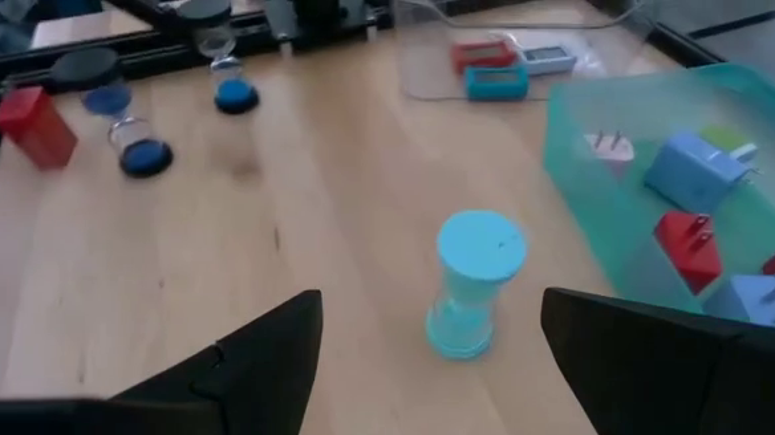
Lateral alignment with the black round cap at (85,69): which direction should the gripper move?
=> Left.
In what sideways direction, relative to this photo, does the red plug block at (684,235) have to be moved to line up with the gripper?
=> Left.
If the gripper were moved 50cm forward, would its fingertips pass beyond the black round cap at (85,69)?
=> Yes.
